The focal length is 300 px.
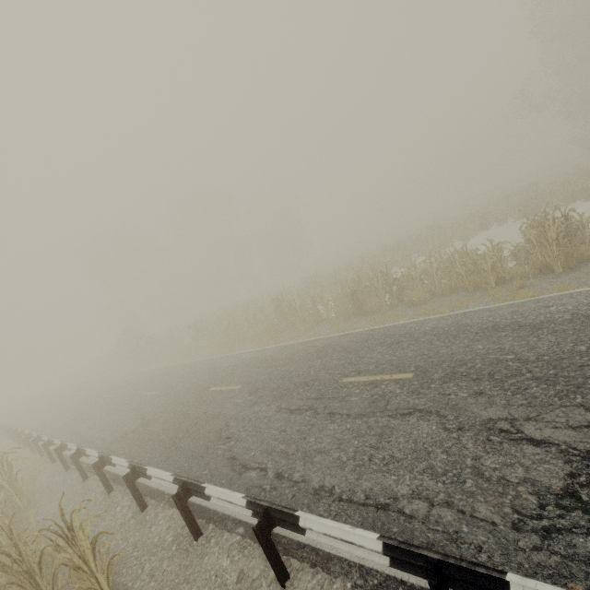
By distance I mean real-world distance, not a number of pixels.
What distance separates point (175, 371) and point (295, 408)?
477 inches

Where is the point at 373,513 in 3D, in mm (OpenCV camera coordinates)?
(1025, 2835, 3836)

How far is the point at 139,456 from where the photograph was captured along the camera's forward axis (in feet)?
27.1

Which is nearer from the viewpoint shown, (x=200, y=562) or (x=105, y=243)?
(x=200, y=562)

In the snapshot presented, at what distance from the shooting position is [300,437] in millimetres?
5945

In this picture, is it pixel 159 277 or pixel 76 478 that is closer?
pixel 76 478

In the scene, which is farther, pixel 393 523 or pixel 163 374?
pixel 163 374

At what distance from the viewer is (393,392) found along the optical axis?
19.9ft

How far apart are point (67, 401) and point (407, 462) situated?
26.2m

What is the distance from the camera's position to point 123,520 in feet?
20.1

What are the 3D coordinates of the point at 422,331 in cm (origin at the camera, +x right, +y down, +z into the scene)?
(364, 104, 841)

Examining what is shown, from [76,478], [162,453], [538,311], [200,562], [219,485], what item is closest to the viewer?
[200,562]

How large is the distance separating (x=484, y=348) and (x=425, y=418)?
2.39 meters

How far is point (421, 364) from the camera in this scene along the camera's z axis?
21.7 feet

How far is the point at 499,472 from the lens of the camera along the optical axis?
3.62 m

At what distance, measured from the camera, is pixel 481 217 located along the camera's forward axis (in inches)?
842

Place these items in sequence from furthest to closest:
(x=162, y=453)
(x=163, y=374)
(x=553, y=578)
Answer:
(x=163, y=374)
(x=162, y=453)
(x=553, y=578)

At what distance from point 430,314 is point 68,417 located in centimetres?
1974
